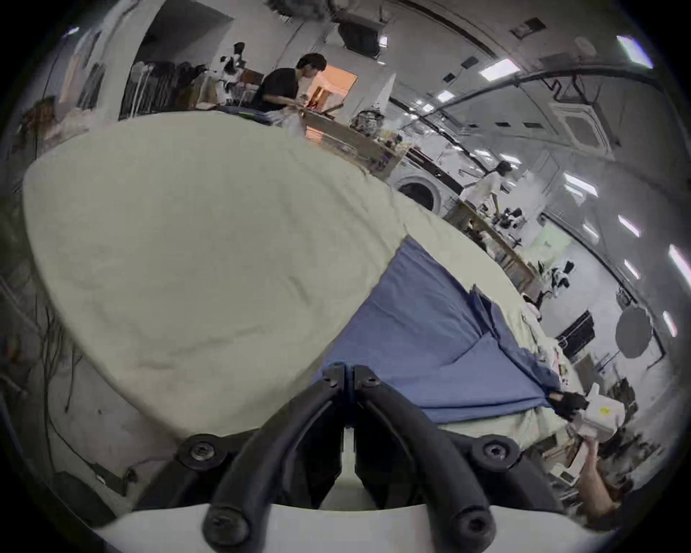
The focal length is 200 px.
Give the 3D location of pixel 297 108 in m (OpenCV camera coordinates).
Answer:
(-0.377, -1.311, 1.216)

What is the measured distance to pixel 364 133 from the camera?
144.8 centimetres

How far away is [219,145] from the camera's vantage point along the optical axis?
36.7 cm

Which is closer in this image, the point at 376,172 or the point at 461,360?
the point at 461,360

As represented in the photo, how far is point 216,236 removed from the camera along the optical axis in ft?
0.706

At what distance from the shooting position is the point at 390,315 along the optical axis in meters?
0.267

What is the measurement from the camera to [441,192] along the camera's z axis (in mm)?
1488

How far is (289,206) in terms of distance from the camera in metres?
0.327

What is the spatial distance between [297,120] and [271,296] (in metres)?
1.688

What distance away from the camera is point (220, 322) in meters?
0.163

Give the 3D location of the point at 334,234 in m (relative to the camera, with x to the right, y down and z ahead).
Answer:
(-0.020, -0.070, 0.336)

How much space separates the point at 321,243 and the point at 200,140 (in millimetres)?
429

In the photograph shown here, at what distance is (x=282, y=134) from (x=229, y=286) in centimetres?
85.0

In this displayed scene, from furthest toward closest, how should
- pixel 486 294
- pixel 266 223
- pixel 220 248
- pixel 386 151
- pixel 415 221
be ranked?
pixel 386 151 → pixel 415 221 → pixel 486 294 → pixel 266 223 → pixel 220 248

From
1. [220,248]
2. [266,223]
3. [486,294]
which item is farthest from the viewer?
[486,294]

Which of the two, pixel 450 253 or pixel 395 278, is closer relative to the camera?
pixel 395 278

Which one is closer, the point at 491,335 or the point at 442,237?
the point at 491,335

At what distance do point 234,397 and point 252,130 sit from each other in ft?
2.641

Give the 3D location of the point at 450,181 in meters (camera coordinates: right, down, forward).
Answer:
(0.850, -0.775, 1.420)

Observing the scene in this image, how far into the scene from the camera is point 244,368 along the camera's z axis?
151 mm

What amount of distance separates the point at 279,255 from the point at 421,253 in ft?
1.115

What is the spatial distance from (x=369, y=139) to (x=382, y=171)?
0.296 meters

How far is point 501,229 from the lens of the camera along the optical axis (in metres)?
3.638
